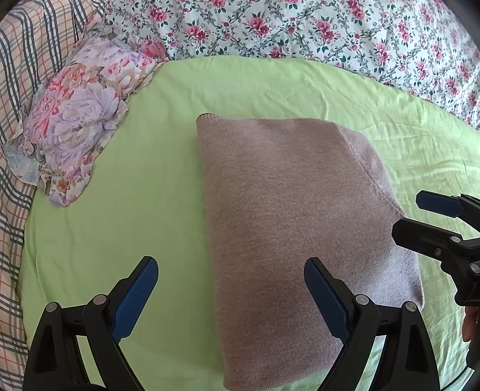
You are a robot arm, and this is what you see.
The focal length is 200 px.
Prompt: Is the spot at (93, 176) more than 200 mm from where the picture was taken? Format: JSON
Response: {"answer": true}

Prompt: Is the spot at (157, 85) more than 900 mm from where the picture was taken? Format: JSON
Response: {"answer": false}

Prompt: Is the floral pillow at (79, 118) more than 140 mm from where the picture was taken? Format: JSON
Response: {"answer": true}

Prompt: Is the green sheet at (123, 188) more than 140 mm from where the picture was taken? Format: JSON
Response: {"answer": true}

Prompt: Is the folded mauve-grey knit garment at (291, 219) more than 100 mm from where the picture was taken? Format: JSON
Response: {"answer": true}

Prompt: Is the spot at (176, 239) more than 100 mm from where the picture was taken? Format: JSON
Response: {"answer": true}

